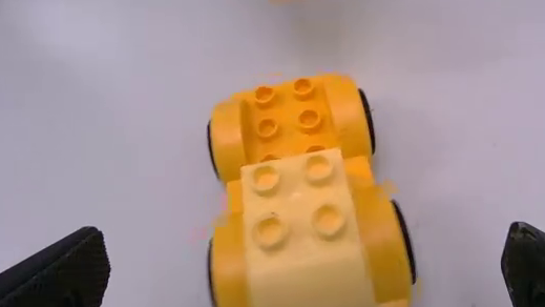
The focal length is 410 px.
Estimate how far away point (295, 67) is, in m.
0.205
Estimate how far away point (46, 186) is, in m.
0.182
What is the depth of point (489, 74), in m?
0.186
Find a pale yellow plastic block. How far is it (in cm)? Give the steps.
Location: (310, 282)
Edges: (246, 264), (359, 237)
Apparent size = √((359 - 246)² + (264 - 237)²) = 116 px
Physical size ≈ 3.1 cm
Distance = focal length × physical size / apparent size = 410 × 3.1 / 116 = 11.0 cm
